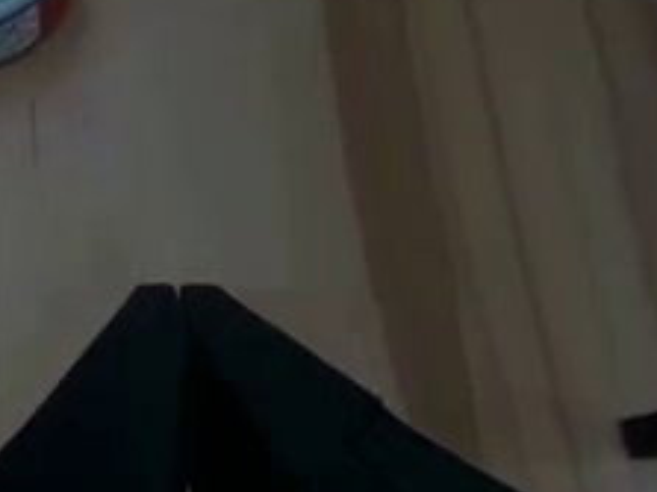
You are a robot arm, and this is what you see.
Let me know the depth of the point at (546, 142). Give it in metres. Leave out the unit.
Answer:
0.330
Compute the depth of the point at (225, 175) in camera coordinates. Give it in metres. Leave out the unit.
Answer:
0.299
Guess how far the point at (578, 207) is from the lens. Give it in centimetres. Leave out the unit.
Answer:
32.6
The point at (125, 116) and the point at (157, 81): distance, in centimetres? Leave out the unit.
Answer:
1.6
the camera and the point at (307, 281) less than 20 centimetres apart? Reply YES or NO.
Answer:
NO
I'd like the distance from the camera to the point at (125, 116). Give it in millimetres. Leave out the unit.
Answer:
296
